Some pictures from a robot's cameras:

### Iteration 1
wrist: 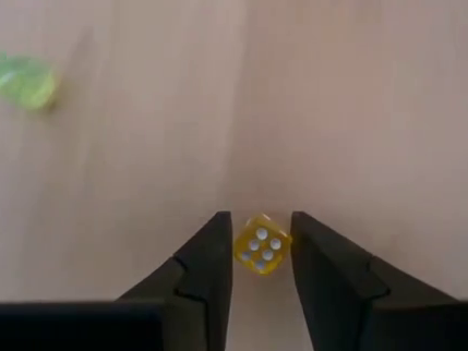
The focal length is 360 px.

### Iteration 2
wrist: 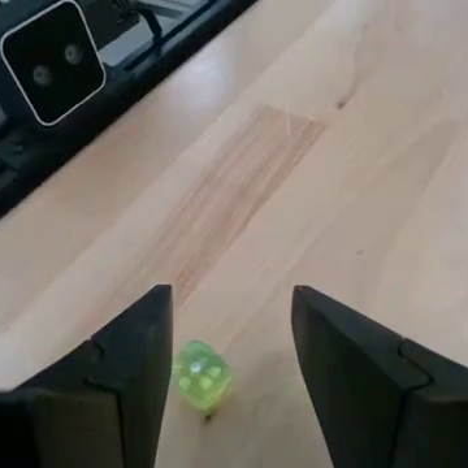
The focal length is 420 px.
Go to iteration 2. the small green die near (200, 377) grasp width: 0.02 m.
